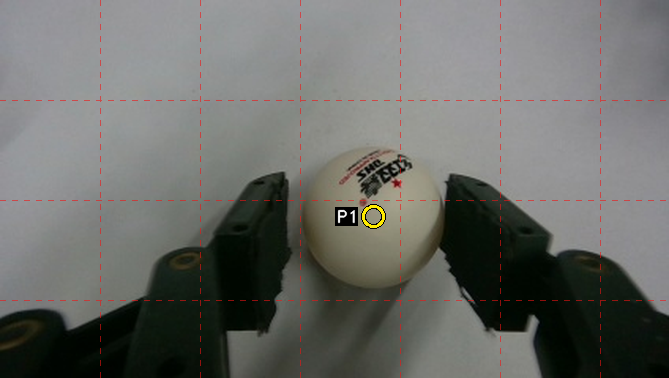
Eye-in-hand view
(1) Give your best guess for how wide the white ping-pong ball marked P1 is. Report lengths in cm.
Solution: 3.3
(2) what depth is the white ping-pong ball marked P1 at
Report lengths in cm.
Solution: 8.1
